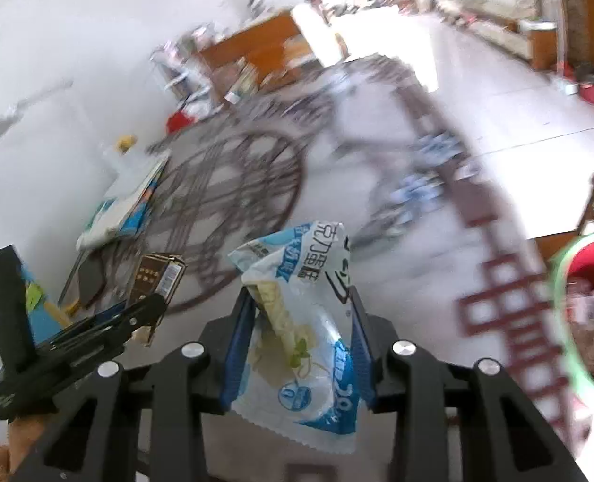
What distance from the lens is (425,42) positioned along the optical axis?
233.4cm

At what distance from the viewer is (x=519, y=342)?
0.171 meters

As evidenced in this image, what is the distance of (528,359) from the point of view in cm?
15.9

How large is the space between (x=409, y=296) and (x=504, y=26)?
285.3cm

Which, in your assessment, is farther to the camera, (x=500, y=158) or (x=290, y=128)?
(x=500, y=158)

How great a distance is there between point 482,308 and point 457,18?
3736 mm

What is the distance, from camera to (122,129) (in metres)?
0.863

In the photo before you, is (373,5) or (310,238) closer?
(310,238)

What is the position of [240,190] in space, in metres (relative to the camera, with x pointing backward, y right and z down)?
(-0.464, -0.092, -0.083)

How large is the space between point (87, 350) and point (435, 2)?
5.175m

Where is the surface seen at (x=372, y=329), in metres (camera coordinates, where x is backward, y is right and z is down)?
(-0.090, 0.024, 0.029)

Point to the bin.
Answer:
[558, 303]

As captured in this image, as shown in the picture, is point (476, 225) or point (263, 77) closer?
point (476, 225)

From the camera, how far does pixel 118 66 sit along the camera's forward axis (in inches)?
32.82

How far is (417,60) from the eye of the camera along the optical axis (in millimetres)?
2132

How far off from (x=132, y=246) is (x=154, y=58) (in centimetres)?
97.4

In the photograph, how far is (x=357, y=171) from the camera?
37.7 centimetres

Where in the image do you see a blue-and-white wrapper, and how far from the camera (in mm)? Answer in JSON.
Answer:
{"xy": [301, 326], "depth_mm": 93}

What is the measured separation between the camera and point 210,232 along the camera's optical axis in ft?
1.393
